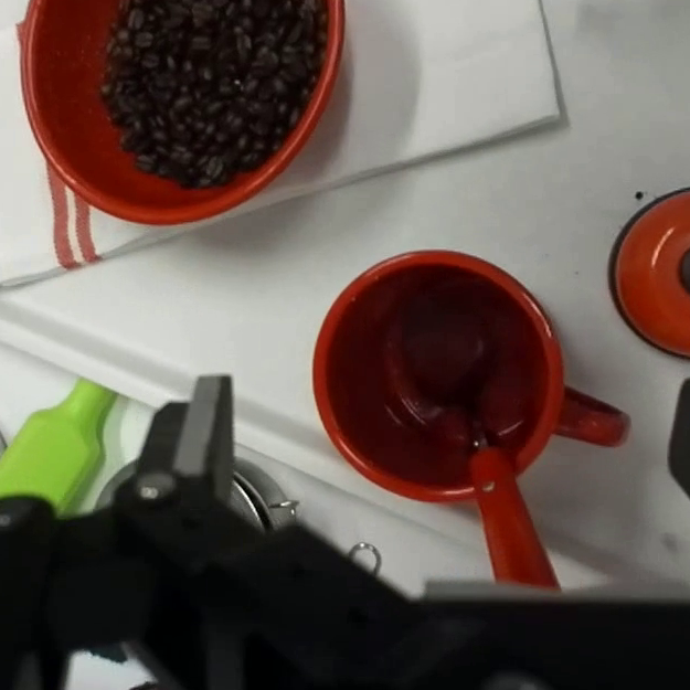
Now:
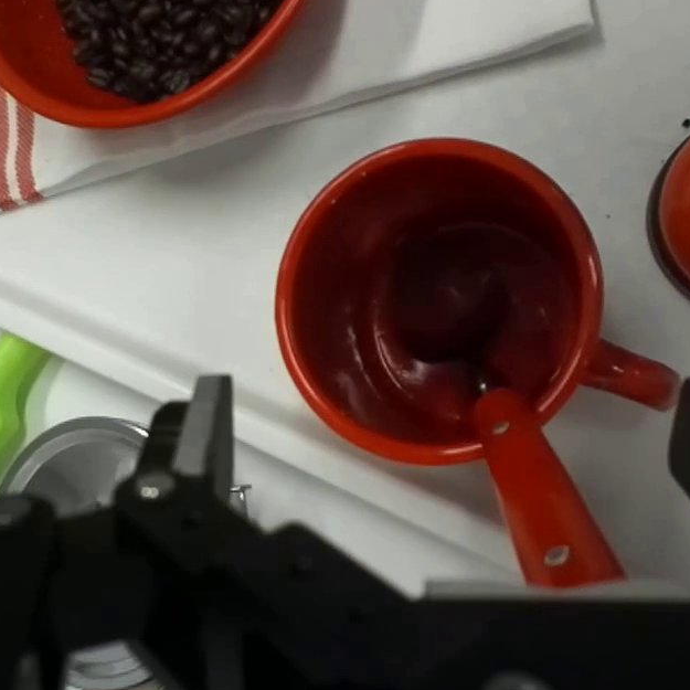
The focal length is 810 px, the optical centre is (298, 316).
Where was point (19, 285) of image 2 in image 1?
[88, 334]
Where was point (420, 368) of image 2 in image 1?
[429, 405]
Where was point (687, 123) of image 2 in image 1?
[639, 195]
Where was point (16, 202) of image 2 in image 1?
[79, 263]
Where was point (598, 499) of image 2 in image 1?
[576, 502]
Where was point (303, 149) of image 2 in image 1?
[322, 217]
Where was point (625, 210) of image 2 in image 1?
[591, 268]
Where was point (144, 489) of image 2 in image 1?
on the gripper
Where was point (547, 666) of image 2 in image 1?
on the gripper
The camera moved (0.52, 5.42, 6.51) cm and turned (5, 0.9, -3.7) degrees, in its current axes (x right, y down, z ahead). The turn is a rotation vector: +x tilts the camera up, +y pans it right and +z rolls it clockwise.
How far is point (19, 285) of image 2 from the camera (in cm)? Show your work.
In image 1: (88, 334)
Lens distortion: small
With the camera's turn undone = (88, 334) rotated by (-5, -0.9, 3.7) degrees = (70, 391)
Shift in y = 391 - 285 = 106 px
Pixels from centre = 391 - 316 = 75 px
Depth = (focal length · move down - pixels from centre · move ahead) / shift = (810 · 5.42 - 75 · 6.51) / 106 = (4390.2 - 488.25) / 106 = 3901.95 / 106 = 36.8 cm
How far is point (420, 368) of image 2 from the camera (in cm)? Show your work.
In image 1: (429, 405)
Lens distortion: small
With the camera's turn undone = (429, 405) rotated by (-5, -0.9, 3.7) degrees = (409, 485)
Shift in y = 485 - 368 = 117 px
Pixels from centre = 485 - 316 = 169 px
Depth = (focal length · move down - pixels from centre · move ahead) / shift = (810 · 5.42 - 169 · 6.51) / 117 = (4390.2 - 1100.19) / 117 = 3290.01 / 117 = 28.1 cm
